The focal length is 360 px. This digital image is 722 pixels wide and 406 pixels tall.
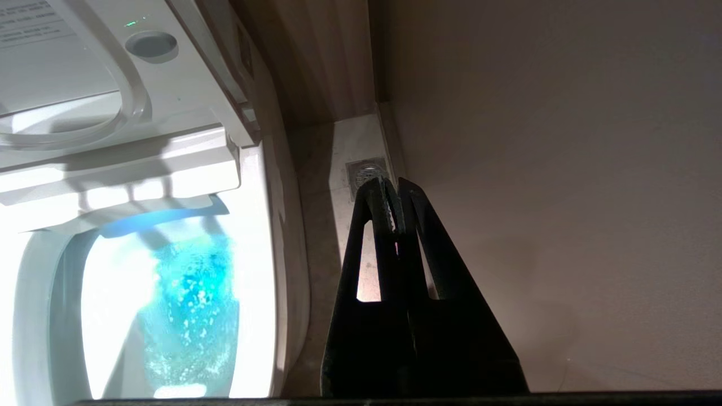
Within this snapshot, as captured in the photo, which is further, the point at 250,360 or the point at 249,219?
the point at 249,219

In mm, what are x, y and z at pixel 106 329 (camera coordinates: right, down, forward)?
(-403, 196, 568)

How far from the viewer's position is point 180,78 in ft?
1.21

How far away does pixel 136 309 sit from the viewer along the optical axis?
1.993 feet

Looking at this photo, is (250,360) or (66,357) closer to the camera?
(250,360)

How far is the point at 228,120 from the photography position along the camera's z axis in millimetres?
439

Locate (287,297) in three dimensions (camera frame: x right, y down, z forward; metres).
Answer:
(-0.095, 0.121, 0.476)

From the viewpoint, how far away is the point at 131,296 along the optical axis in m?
0.61

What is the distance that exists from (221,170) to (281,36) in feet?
1.10

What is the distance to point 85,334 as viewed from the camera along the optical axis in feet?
1.78

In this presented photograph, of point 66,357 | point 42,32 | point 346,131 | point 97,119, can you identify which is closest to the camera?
point 42,32

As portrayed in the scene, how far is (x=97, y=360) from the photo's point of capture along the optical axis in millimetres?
543

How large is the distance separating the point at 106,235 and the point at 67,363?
0.19 m

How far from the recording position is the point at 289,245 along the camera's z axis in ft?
1.83

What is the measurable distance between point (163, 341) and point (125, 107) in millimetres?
407

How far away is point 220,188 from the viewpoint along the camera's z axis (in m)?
0.47

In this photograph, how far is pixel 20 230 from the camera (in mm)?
476

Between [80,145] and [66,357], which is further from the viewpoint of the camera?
[66,357]

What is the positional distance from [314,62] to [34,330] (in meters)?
0.64

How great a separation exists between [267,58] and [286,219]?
0.36 metres

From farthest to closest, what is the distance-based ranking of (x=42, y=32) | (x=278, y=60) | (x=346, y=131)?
(x=346, y=131)
(x=278, y=60)
(x=42, y=32)

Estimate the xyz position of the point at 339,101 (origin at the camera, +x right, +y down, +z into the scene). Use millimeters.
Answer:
(-52, -261, 908)

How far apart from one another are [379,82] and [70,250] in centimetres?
67.9
